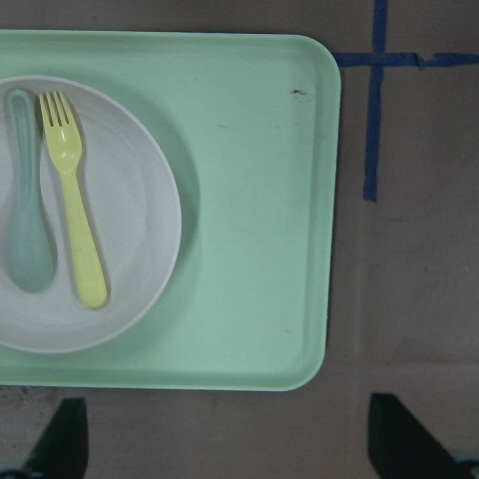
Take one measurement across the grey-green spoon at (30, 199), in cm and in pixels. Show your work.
Physical span: about 15.0 cm
Edge pixels: (30, 94), (30, 291)
Span in pixels = 291 - 94 = 197 px
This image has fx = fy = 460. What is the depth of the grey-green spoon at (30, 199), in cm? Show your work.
Distance from the camera = focal length * physical span / span in pixels = 460 * 15.0 / 197 = 35.0 cm
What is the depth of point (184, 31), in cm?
33.7
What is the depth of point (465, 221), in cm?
35.6
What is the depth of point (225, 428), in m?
0.38
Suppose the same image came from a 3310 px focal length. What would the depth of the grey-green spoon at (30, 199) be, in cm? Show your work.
Distance from the camera = focal length * physical span / span in pixels = 3310 * 15.0 / 197 = 252.0 cm
